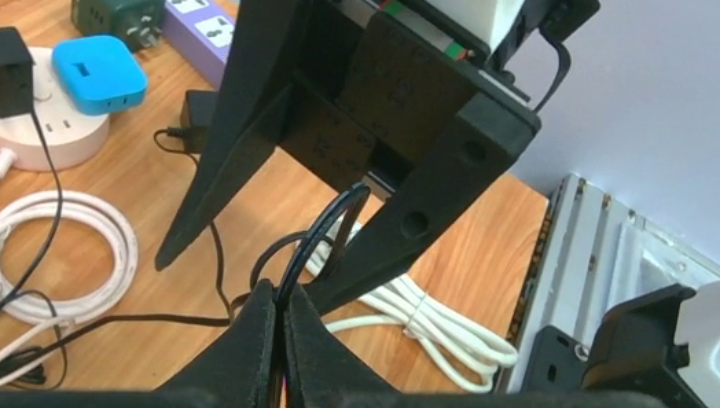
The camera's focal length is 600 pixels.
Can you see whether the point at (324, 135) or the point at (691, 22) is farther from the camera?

The point at (691, 22)

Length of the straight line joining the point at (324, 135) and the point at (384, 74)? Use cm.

Approx. 4.8 cm

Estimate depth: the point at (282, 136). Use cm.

Approx. 24.7 cm

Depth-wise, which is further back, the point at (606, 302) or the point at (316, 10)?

The point at (606, 302)

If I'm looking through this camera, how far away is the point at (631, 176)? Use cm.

Approx. 64.3 cm

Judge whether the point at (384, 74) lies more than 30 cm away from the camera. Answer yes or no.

No

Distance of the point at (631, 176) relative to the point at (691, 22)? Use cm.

Approx. 16.2 cm

